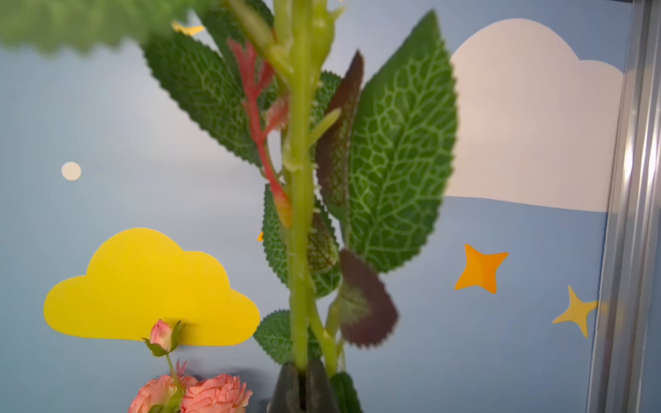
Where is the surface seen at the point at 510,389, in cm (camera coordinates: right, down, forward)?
(23.4, 22.8, 43.1)

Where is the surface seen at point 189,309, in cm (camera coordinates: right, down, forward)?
(-17.5, 11.8, 35.3)

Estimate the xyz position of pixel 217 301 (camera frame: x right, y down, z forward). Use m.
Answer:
(-0.141, 0.110, 0.359)

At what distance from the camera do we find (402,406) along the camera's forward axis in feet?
1.336

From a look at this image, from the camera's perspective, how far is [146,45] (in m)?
0.076

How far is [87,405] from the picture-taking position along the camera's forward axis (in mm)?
340

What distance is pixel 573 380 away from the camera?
445 mm

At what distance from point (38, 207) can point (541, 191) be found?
61.7cm

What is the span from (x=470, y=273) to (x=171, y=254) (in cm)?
37.7

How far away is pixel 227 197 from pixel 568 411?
52.4cm

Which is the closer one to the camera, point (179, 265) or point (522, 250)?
point (179, 265)

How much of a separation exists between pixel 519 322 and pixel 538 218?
5.09 inches

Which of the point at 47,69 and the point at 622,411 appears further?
the point at 622,411

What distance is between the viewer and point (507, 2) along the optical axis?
1.296 ft

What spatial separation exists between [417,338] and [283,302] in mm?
180

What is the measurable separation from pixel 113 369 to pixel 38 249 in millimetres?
163

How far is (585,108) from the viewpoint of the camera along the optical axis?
42.7 cm

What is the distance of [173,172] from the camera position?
34.2cm

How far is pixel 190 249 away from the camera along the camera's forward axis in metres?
0.350

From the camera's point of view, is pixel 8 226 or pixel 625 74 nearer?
pixel 8 226

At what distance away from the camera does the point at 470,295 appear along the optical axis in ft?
1.366
